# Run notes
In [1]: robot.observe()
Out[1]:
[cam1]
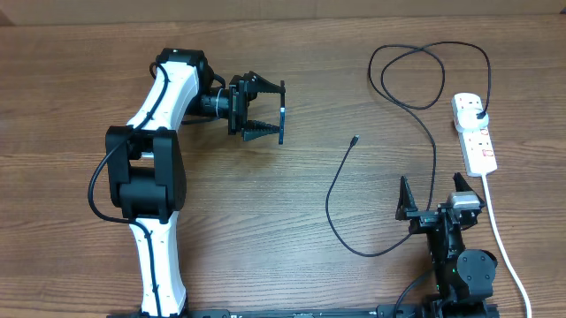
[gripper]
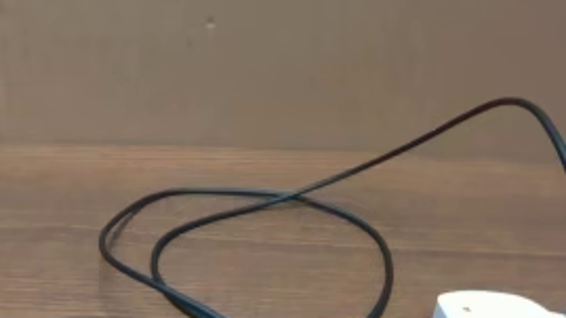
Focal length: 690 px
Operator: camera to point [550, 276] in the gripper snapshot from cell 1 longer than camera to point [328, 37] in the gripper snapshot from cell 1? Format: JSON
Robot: {"value": false}
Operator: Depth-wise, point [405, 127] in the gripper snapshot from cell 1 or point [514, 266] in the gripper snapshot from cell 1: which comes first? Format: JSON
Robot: {"value": "point [514, 266] in the gripper snapshot from cell 1"}
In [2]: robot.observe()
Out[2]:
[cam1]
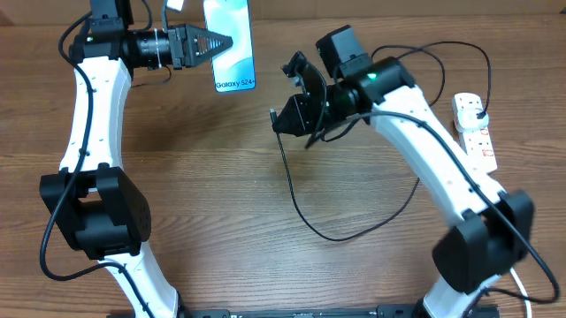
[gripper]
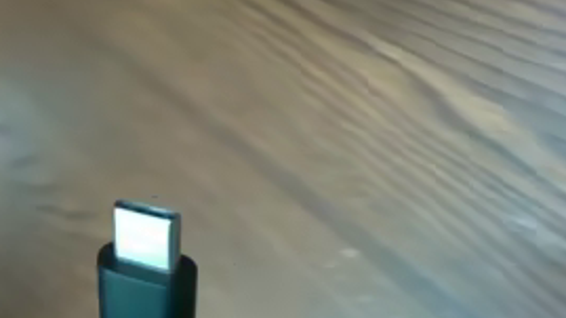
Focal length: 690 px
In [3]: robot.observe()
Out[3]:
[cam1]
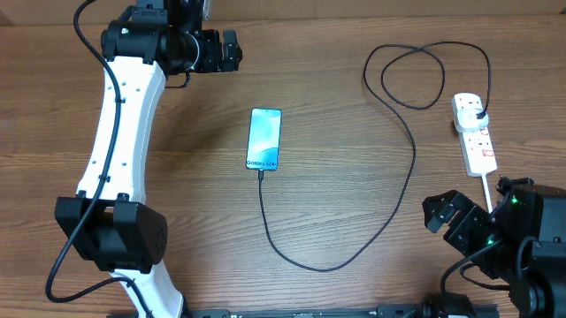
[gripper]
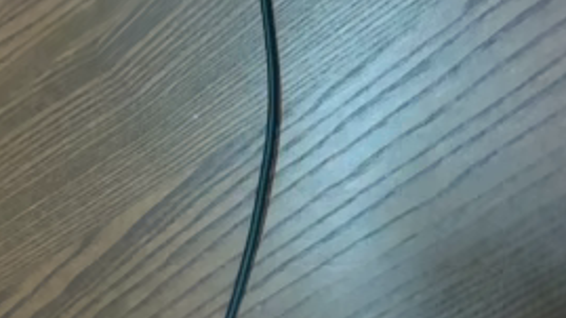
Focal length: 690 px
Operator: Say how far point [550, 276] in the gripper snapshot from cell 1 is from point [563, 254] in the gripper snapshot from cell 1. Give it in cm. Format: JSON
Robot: {"value_cm": 3.8}
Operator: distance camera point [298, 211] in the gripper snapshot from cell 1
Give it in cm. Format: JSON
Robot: {"value_cm": 53.3}
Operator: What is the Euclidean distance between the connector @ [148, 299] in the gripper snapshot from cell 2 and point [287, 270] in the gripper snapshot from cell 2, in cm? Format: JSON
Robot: {"value_cm": 24.5}
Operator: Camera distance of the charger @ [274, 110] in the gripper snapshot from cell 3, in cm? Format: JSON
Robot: {"value_cm": 34.2}
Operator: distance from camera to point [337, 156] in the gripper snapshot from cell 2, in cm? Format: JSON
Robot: {"value_cm": 31.2}
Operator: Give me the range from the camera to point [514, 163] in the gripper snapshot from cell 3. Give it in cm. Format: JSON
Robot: {"value_cm": 32.1}
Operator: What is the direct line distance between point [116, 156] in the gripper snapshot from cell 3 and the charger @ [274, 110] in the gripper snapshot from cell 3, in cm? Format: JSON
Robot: {"value_cm": 9.3}
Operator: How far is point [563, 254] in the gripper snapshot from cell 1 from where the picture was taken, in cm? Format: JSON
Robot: {"value_cm": 51.6}
